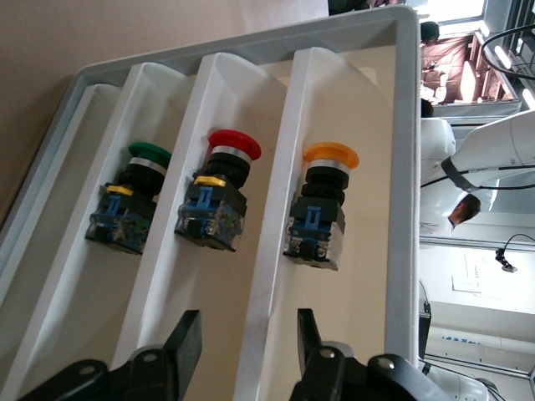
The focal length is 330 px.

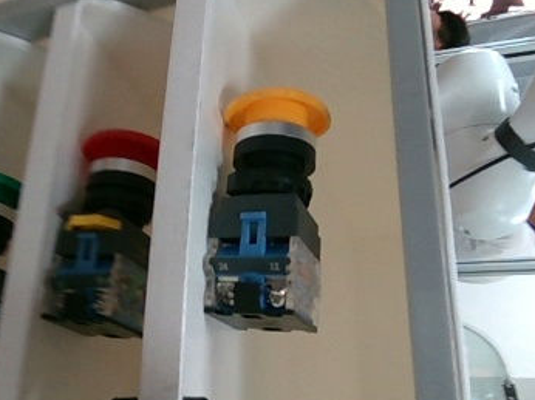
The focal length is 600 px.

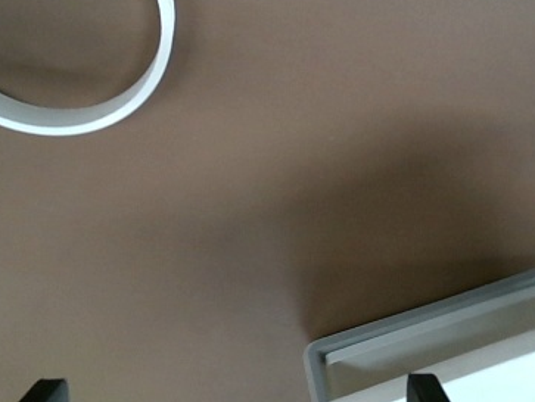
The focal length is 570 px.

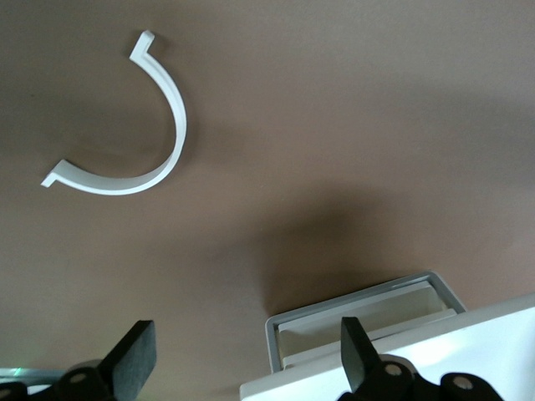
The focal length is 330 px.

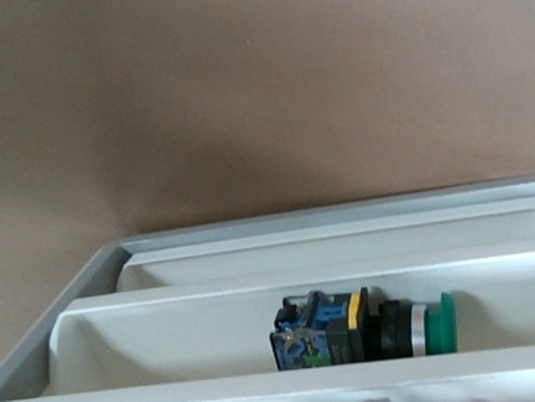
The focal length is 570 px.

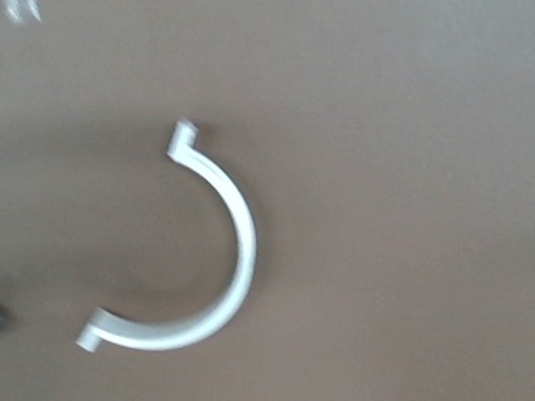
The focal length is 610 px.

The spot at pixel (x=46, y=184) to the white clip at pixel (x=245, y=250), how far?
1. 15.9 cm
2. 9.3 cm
1.
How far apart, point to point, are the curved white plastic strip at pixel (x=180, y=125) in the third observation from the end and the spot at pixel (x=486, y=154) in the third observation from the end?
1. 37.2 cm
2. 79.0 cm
1.
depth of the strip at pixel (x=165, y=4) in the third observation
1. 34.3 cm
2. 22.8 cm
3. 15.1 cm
1.
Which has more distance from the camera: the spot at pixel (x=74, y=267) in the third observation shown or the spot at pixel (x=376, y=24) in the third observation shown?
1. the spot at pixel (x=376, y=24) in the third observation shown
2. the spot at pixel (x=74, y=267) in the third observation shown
2.
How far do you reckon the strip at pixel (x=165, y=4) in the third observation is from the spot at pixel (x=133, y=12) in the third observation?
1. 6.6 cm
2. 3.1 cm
2.
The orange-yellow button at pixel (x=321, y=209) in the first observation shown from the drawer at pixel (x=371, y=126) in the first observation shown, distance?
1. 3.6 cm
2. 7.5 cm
2.
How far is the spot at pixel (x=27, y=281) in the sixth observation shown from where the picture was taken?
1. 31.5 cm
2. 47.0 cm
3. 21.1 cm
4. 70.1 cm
2.
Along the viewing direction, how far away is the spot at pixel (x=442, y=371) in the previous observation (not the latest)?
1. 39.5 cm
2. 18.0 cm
2.
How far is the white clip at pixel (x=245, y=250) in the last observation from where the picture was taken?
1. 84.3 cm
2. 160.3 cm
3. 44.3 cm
3.
